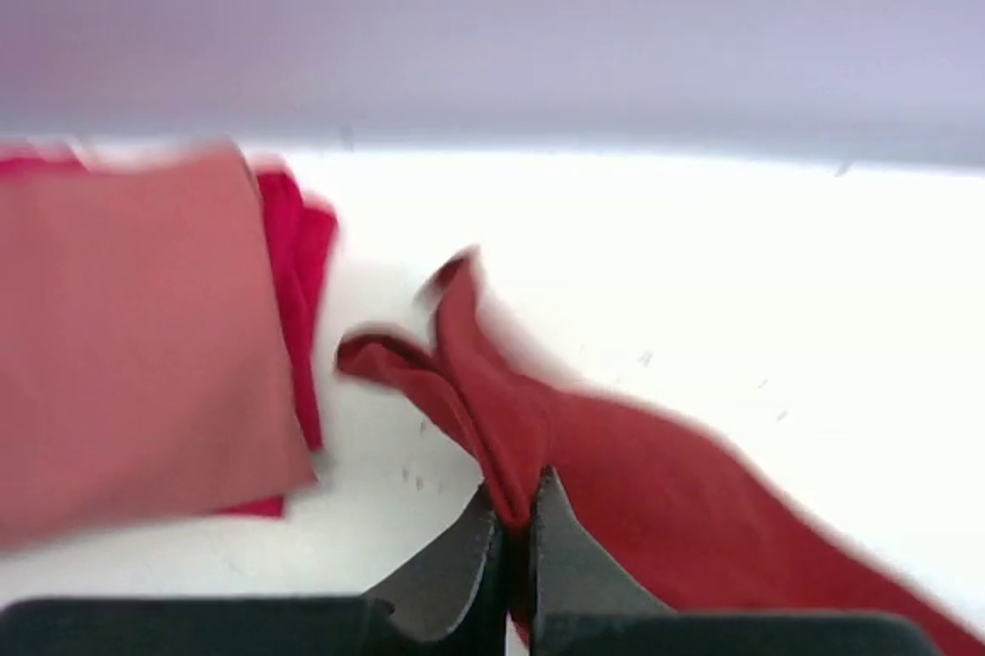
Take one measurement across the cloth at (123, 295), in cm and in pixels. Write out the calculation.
Actual size: about 19.7 cm
Opposite edges: (104, 175), (158, 516)
Apparent size = sqrt((158 - 104)^2 + (516 - 175)^2) = 345 px
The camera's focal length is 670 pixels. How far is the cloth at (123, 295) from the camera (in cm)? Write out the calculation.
Distance = focal length * actual size / apparent size = 670 * 19.7 / 345 = 38.3 cm
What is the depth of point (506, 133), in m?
0.497
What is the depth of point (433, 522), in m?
0.423
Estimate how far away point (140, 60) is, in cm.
39.9
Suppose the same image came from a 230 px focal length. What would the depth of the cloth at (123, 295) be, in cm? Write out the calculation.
Distance = focal length * actual size / apparent size = 230 * 19.7 / 345 = 13.1 cm
